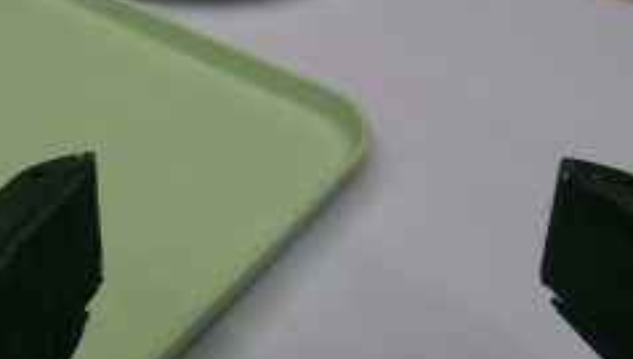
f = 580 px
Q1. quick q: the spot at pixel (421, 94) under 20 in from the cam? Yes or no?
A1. Yes.

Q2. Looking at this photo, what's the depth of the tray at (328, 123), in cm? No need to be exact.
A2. 25 cm.

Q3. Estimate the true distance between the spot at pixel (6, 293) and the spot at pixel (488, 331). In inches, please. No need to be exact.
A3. 6 in.

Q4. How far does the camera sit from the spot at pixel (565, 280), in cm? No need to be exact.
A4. 10 cm.

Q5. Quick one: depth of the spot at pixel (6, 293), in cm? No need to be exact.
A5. 6 cm.

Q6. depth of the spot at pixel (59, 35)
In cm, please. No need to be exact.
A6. 29 cm.

